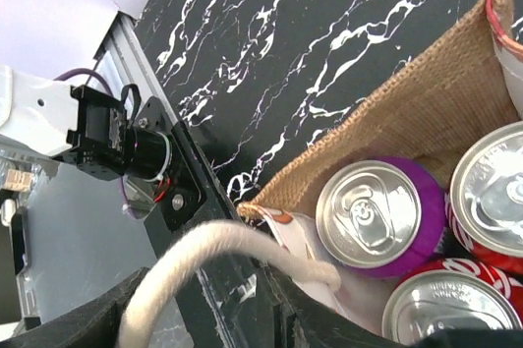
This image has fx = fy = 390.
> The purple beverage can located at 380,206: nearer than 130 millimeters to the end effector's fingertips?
yep
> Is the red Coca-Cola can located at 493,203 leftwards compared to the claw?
nope
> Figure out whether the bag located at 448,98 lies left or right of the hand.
Right, I think.
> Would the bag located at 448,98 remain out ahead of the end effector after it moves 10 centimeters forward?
nope
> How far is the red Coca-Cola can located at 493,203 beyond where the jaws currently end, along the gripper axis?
About 2.2 centimeters, forward only.
